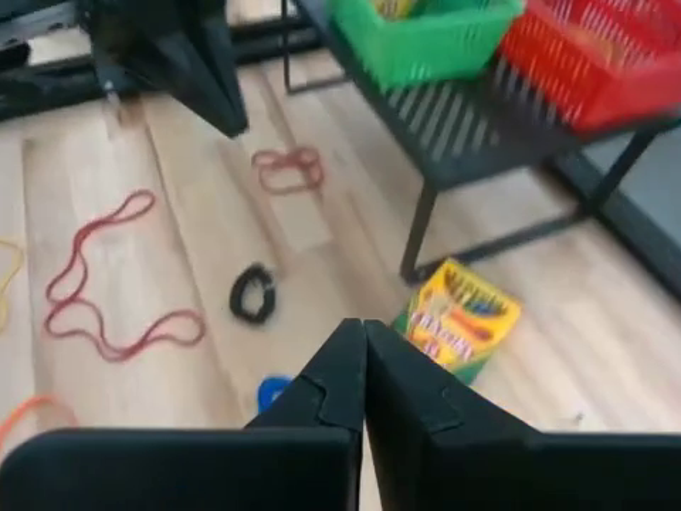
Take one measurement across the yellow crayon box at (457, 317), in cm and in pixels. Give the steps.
Actual span ≈ 7.1 cm
Edges: (420, 290), (495, 346)
Apparent span = √((495 - 420)² + (346 - 290)²) = 94 px
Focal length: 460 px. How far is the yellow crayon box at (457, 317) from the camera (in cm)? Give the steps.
Distance = focal length · actual span / apparent span = 460 · 7.1 / 94 = 34.7 cm
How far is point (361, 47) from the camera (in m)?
0.356
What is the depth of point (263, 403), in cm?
34.4
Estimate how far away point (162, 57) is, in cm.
21.8
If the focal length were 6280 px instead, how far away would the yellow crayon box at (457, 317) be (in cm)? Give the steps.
Distance = focal length · actual span / apparent span = 6280 · 7.1 / 94 = 474.3 cm
